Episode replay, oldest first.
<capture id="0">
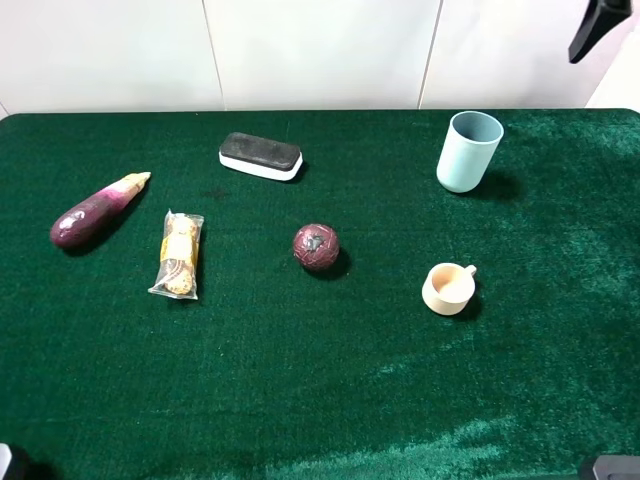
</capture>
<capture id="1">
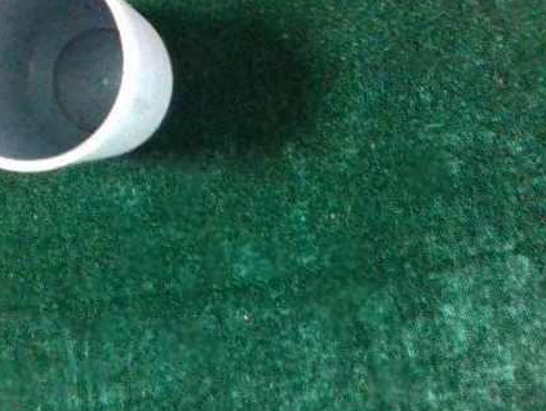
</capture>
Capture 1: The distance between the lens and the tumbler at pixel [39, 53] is 0.348 m.
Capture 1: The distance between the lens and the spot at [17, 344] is 0.375 m.
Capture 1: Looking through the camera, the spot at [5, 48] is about 0.318 m away.
